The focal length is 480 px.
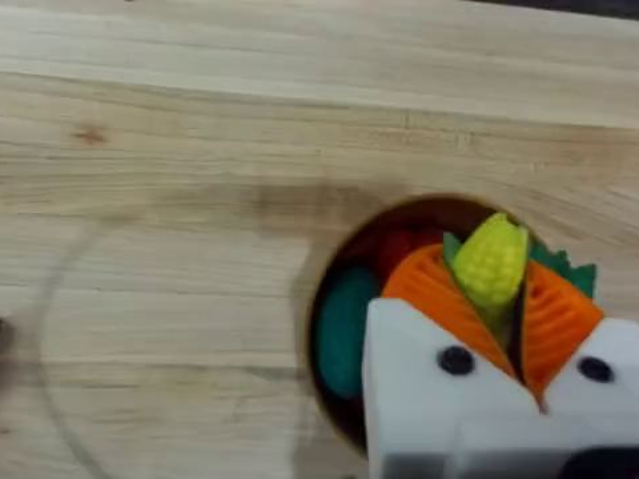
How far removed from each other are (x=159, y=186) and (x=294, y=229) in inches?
3.70

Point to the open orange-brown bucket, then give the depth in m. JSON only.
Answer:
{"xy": [337, 288], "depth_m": 0.233}

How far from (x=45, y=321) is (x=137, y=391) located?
0.240ft

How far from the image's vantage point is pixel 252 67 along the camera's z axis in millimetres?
343

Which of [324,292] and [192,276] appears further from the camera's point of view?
[192,276]

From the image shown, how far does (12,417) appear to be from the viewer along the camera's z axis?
31.3cm

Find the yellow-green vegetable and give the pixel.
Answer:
(491, 260)

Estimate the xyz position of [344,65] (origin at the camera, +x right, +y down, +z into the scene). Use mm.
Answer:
(18, -124, 346)

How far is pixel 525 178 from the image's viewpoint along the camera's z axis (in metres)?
0.345

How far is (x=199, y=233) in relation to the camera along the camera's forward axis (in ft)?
1.082

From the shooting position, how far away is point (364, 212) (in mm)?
336

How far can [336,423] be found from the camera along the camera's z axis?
0.745 ft

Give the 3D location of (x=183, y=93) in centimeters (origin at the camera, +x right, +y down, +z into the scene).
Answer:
(-9.2, -9.9, 33.9)

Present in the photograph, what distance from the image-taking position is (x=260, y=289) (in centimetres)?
32.8

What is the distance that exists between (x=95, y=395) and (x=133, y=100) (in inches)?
7.65

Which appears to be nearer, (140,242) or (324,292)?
(324,292)

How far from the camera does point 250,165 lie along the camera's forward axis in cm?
33.6

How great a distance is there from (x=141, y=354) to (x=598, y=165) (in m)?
0.348

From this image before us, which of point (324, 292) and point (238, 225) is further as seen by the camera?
point (238, 225)
